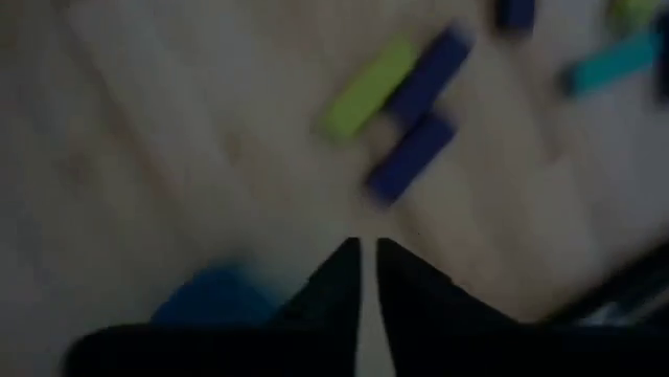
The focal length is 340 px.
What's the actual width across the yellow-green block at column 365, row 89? 0.024 m
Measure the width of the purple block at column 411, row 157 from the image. 0.024 m
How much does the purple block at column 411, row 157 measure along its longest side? 0.072 m
